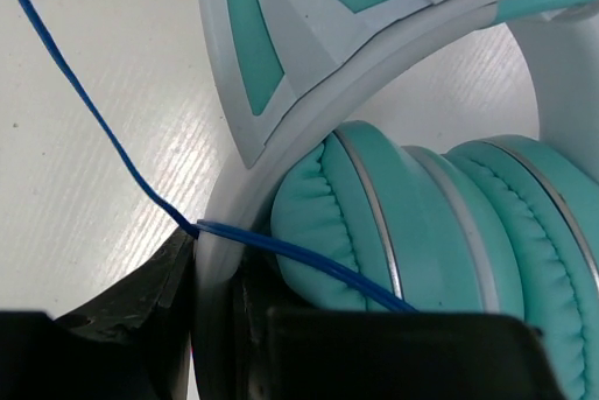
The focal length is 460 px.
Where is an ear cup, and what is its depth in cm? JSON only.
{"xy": [324, 211], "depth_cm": 9.5}
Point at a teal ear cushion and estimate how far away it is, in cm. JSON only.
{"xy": [561, 293], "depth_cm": 9.5}
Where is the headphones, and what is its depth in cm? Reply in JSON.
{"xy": [319, 9], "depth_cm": 8.7}
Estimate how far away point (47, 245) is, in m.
0.281
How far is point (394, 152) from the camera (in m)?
0.100
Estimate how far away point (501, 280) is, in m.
0.094
